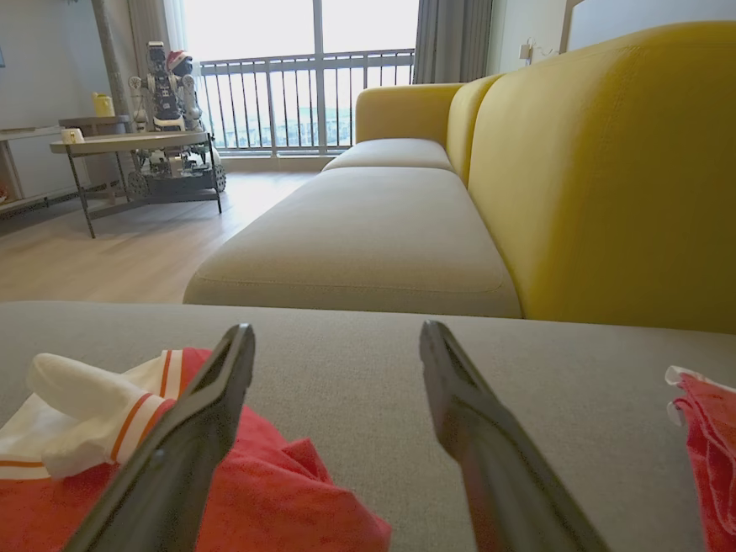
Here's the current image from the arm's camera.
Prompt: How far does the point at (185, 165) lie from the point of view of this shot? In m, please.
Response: Somewhere near 3.127 meters.

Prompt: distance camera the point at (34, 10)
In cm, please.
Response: 261.9 centimeters, roughly.

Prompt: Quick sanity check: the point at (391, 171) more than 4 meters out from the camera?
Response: No

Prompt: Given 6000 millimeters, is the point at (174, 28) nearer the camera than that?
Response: Yes

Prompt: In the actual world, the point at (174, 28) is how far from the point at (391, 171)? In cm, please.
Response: About 331.8 centimeters apart.

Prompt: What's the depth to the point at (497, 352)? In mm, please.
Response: Roughly 395 millimeters.

